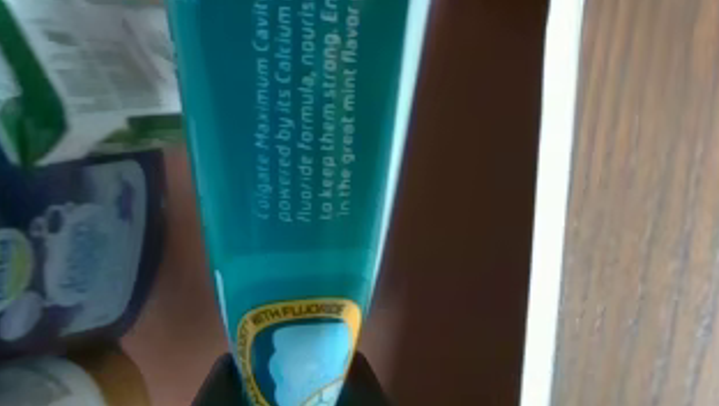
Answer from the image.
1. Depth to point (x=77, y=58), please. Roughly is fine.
I'd estimate 8 inches.
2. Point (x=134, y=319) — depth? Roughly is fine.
About 11 inches.
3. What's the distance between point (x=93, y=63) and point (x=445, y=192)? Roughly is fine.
Straight line: 4 inches.
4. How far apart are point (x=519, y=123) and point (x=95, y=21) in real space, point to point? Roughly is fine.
5 inches or so.
